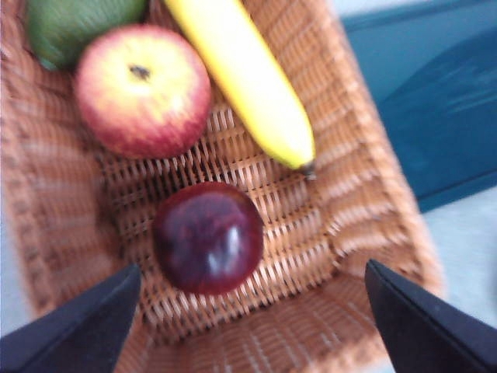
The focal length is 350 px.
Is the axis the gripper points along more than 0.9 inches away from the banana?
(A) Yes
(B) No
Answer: A
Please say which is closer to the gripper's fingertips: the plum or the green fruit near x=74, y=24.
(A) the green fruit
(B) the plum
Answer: B
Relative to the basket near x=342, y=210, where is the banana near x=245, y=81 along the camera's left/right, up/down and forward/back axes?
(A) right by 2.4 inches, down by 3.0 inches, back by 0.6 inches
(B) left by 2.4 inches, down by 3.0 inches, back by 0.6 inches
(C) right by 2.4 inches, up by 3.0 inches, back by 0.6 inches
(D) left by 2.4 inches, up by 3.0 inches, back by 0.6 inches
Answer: D
